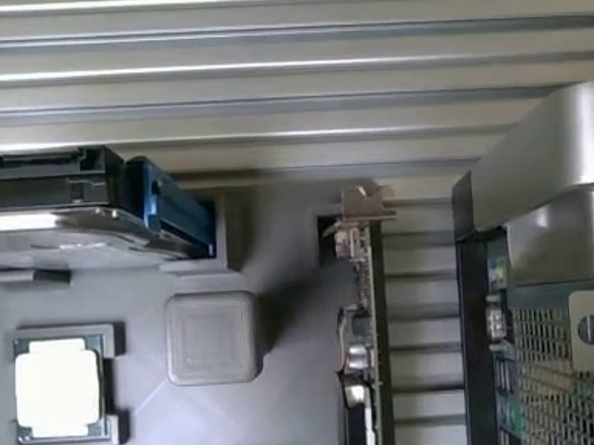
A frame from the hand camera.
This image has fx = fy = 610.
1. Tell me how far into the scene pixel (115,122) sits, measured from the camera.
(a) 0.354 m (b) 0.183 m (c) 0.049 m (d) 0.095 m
(a)
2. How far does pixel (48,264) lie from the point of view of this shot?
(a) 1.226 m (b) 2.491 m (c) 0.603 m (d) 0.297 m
(d)
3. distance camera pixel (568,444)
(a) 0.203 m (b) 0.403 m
(a)
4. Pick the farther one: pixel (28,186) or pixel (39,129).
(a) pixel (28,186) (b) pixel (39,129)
(b)
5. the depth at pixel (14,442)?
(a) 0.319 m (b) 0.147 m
(a)
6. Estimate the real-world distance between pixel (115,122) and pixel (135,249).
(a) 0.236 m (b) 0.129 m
(b)
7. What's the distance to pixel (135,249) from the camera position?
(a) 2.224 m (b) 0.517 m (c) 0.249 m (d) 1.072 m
(c)
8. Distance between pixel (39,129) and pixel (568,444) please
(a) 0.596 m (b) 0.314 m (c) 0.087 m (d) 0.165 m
(b)
